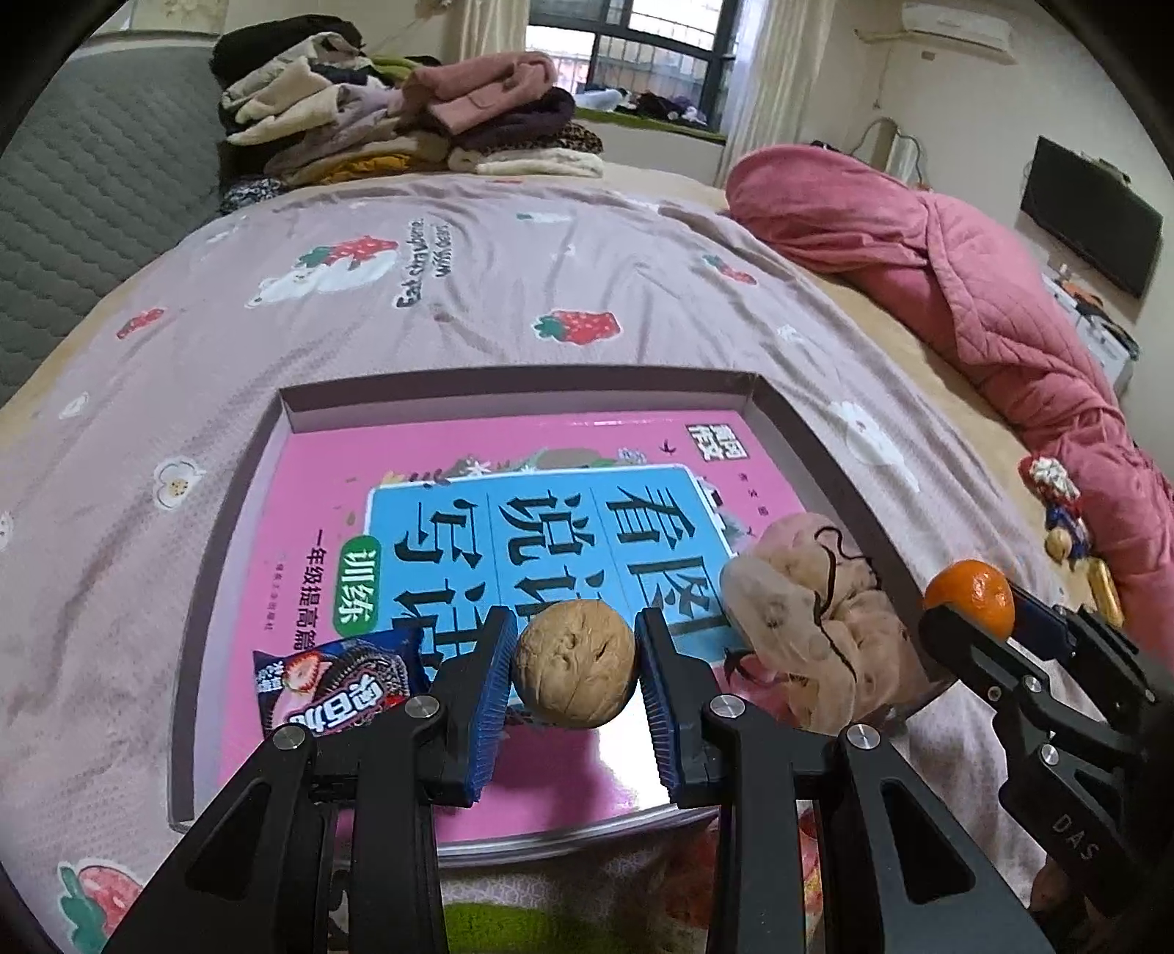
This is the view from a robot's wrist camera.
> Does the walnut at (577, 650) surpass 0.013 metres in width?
yes
